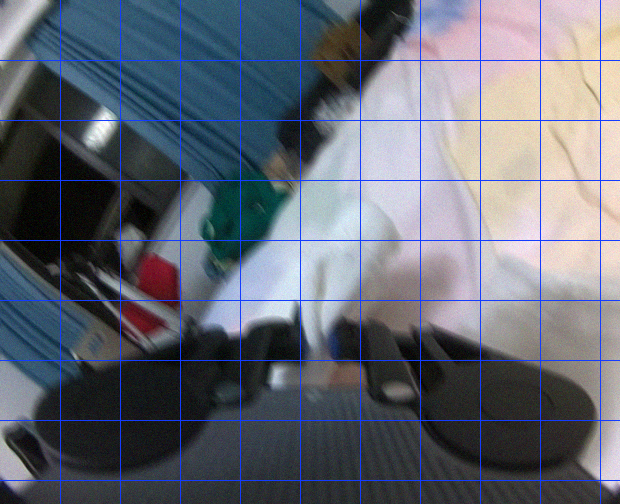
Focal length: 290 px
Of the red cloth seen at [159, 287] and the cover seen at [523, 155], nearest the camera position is the cover.
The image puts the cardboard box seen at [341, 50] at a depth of one hundred twenty-four centimetres.
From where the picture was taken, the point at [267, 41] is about one hundred thirty-three centimetres away.
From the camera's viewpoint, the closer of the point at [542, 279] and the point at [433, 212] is the point at [542, 279].
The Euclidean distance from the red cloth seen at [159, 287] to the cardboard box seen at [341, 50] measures one hundred forty-three centimetres.
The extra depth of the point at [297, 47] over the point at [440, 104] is one hundred eleven centimetres.
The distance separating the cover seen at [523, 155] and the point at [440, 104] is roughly fifteen centimetres.
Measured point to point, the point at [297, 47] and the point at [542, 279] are one hundred seventy-four centimetres apart.
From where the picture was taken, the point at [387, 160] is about thirty-two centimetres away.
